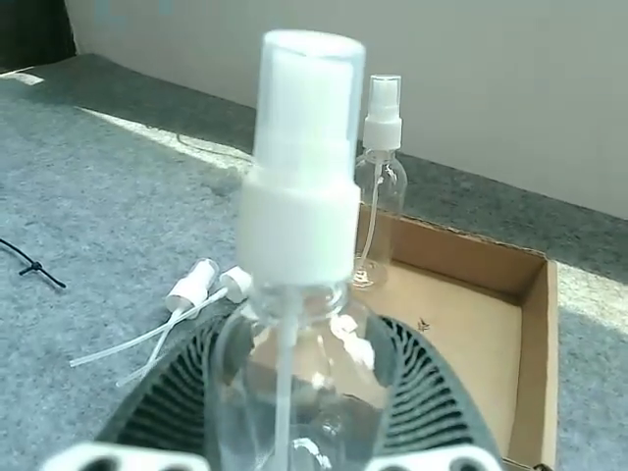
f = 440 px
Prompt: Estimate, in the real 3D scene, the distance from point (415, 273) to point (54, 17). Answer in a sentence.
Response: I get 64.9 cm.

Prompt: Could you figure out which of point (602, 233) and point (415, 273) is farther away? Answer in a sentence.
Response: It would be point (602, 233).

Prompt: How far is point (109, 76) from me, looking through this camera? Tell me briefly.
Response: Maybe 61.6 cm.

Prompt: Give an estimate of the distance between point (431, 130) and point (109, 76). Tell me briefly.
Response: roughly 45.1 cm

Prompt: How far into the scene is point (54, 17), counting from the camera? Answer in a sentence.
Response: I'd estimate 63.7 cm.

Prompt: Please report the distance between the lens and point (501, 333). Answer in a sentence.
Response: It's roughly 29.6 cm from the lens.

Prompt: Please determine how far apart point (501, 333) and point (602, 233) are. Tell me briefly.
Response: About 18.0 cm apart.

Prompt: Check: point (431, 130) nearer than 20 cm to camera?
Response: no

